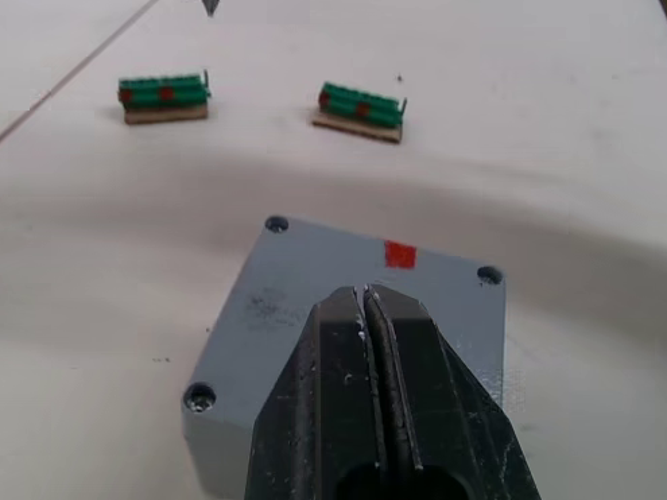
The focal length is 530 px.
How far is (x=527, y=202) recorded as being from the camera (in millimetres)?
274

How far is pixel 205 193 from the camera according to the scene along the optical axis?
0.817ft

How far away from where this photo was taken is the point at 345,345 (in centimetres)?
7.3

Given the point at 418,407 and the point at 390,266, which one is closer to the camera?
the point at 418,407

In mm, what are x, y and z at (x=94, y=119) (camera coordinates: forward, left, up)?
(277, 127, 70)

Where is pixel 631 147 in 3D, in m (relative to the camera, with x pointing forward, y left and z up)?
(0.323, -0.178, 0.061)

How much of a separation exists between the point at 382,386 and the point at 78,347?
152 millimetres

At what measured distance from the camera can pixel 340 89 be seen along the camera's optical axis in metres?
0.296

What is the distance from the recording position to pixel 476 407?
66 millimetres

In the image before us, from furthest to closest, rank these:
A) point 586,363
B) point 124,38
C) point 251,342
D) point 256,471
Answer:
point 124,38
point 586,363
point 251,342
point 256,471

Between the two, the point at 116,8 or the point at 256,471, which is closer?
the point at 256,471

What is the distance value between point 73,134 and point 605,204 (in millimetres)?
279

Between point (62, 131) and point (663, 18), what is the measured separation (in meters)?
0.495

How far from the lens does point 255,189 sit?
0.839 feet

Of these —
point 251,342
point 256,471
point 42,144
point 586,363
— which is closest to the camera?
point 256,471

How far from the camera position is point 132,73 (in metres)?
0.311

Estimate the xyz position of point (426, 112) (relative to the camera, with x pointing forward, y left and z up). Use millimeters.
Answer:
(320, -55, 82)

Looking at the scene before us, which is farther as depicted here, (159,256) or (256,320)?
(159,256)

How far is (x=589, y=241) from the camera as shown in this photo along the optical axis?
0.850 ft

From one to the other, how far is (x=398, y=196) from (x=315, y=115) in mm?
72

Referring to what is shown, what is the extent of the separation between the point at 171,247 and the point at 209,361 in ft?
0.339

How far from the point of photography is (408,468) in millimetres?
58

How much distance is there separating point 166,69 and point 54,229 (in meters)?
0.140
